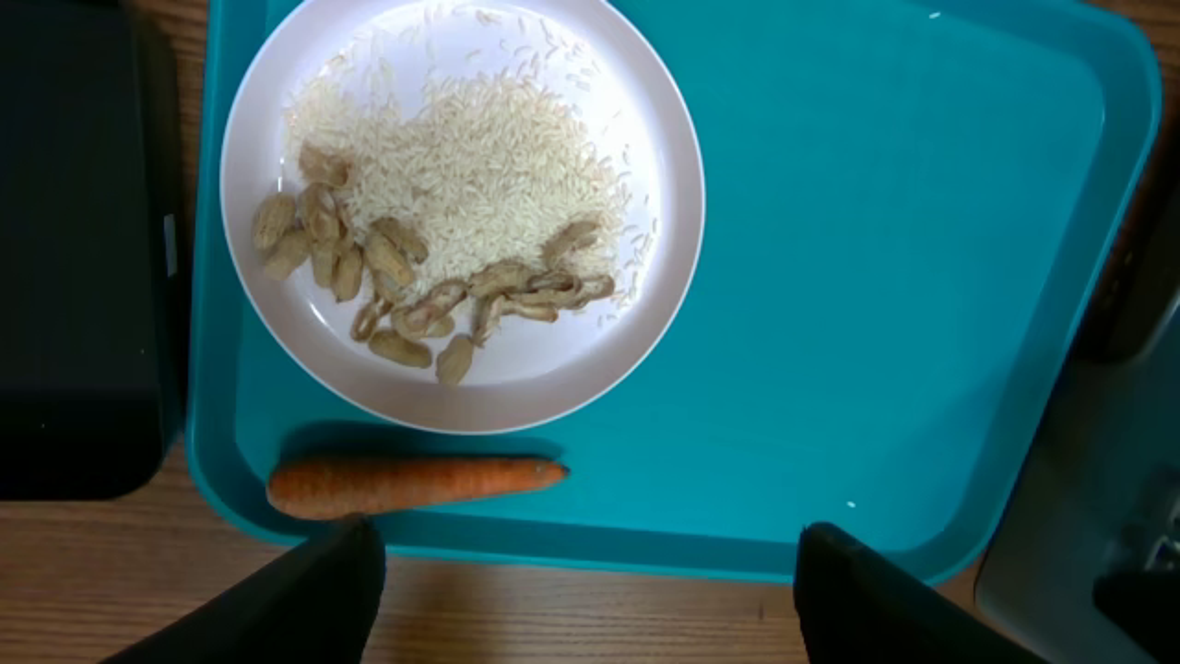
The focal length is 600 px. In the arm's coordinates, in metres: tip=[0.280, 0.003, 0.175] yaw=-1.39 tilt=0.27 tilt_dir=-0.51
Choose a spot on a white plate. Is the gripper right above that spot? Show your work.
White plate: at (546, 367)
Spot straight below the gripper: (520, 315)
Offset right in the picture ≈ 0.012 m
Offset up in the picture ≈ -0.027 m
Picture right, in the arm's axes = (cos(yaw), sin(yaw)) = (cos(-1.39), sin(-1.39)) = (0.180, -0.984)
Picture up, in the arm's axes = (-sin(yaw), cos(yaw)) = (0.984, 0.180)
Move = offset right × picture right + offset up × picture up = 0.012 × (0.180, -0.984) + (-0.027) × (0.984, 0.180) = (-0.024, -0.017) m
Target = tip + move = (0.280, 0.003) + (-0.024, -0.017) = (0.256, -0.014) m
Distance to move = √((-0.024)² + (-0.017)²) = 0.029 m
Lined up (within 0.02 m)? 0.029 ≥ 0.02, so no
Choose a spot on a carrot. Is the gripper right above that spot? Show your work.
Carrot: at (321, 487)
Spot straight below the gripper: (520, 315)
Offset right in the picture ≈ -0.085 m
Offset up in the picture ≈ -0.071 m
Picture right, in the arm's axes = (cos(yaw), sin(yaw)) = (cos(-1.39), sin(-1.39)) = (0.180, -0.984)
Picture up, in the arm's axes = (-sin(yaw), cos(yaw)) = (0.984, 0.180)
Move = offset right × picture right + offset up × picture up = -0.085 × (0.180, -0.984) + (-0.071) × (0.984, 0.180) = (-0.085, 0.071) m
Target = tip + move = (0.280, 0.003) + (-0.085, 0.071) = (0.195, 0.074) m
Distance to move = √((-0.085)² + 0.071²) = 0.111 m
Lined up (within 0.02 m)? 0.111 ≥ 0.02, so no
